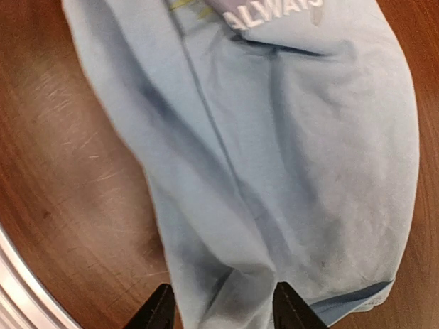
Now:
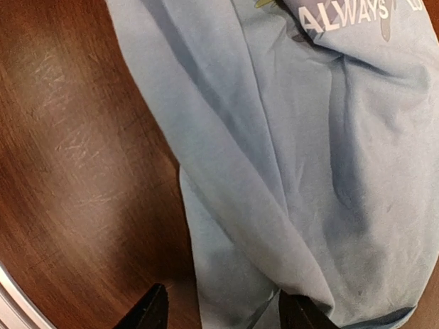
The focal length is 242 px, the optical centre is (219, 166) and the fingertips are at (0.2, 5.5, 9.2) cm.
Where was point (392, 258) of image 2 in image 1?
[351, 228]
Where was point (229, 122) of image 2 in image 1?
[175, 121]
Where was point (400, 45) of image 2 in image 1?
[333, 27]
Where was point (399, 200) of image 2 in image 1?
[349, 170]
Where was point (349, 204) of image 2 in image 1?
[296, 175]
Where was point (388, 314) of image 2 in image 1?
[363, 289]
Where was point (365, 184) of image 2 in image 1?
[306, 155]
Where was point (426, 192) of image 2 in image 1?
[382, 161]
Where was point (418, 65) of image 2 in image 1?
[347, 41]
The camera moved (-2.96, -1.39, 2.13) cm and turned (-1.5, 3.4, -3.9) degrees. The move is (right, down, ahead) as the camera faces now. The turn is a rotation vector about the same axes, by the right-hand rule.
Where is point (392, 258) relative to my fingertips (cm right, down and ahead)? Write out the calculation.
Match in image 1: (351, 228)
Lens distortion: too large to triangulate
Depth ≈ 10.2 cm
Right of the camera ≈ 9.5 cm
Down from the camera ≈ 5.0 cm
From the fingertips = (right, down, depth) - fingertips = (9.5, 5.0, 10.2) - (0.2, 5.5, 9.2) = (9.3, -0.5, 1.0) cm
Between the fingers? no
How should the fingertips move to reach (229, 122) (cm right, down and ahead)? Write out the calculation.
Match in image 1: (175, 121)
Lens distortion: small
Corrected for the turn = (175, 121) rotated by (1.5, -3.4, 3.9) degrees = (163, 110)
Shift in x = 163 - 229 = -66 px
Pixels from centre = 163 - 219 = -56 px
Depth = (focal length × move right - pixels from centre × move ahead) / shift = (242 × (-2.96) - (-56) × 2.13) / (-66) = (-716.32 - (-119.28)) / (-66) = -597.04 / (-66) = 9.0 cm
Right of the camera = (x - centre x) × depth / focal length = (229 - 219) × 9.0 / 242 = 0.4 cm
Down from the camera = (y - centre y) × depth / focal length = (122 - 166) × 9.0 / 242 = -1.6 cm
From the fingertips = (right, down, depth) - fingertips = (0.4, -1.6, 9.0) - (0.2, 5.5, 9.2) = (0.2, -7.1, -0.2) cm
Between the fingers? no
